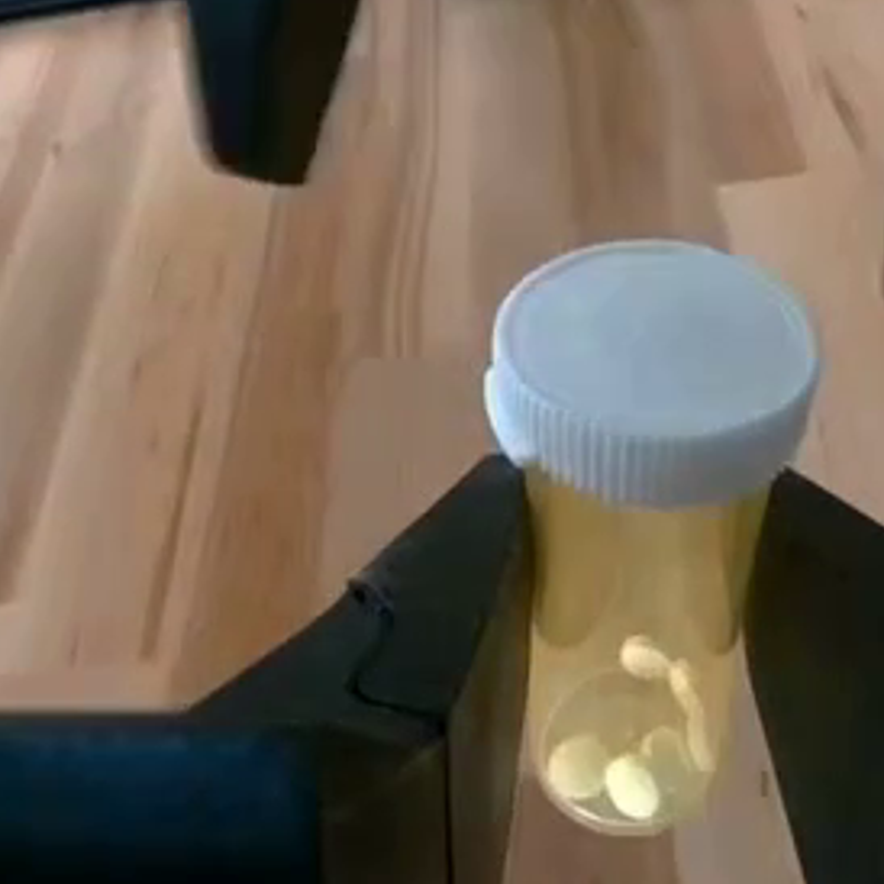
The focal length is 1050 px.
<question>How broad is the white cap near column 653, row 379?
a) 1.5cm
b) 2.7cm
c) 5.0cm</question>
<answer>b)</answer>
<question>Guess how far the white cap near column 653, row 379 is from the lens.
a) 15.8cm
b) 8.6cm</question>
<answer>b)</answer>
